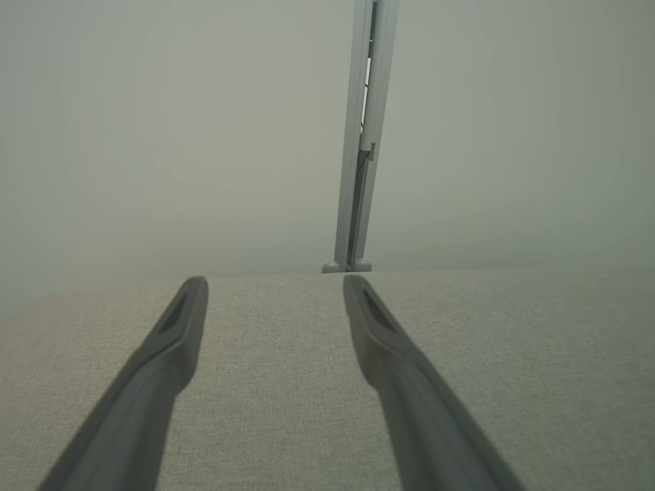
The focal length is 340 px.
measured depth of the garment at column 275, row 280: 46.7 cm
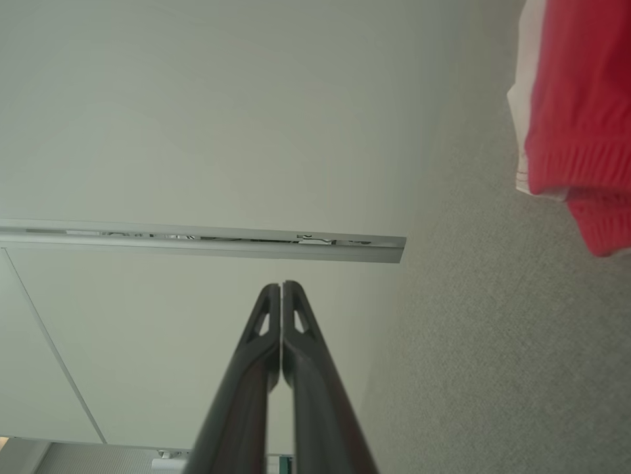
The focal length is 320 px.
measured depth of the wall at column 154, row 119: 60.5 cm
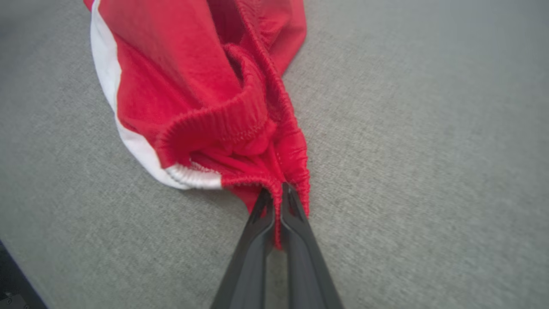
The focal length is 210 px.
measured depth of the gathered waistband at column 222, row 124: 9.5 cm
